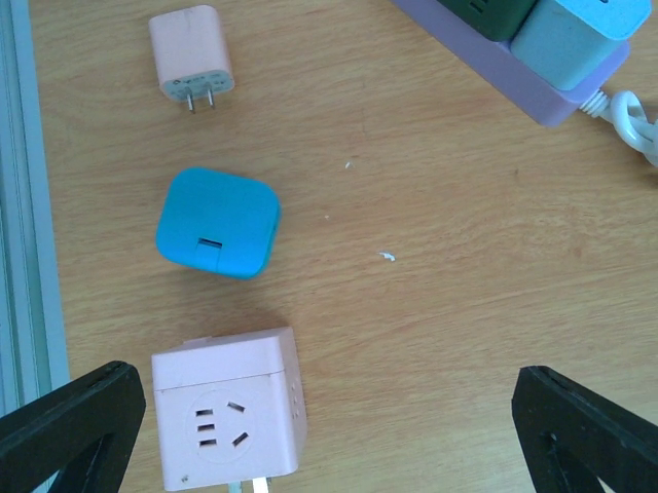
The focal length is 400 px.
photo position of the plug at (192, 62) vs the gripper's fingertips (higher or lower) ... Higher.
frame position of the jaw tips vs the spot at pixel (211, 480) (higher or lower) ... Higher.
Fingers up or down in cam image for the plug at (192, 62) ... Up.
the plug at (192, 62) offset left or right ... Left by 8.0 centimetres.
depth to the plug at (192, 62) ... 23.1 centimetres.
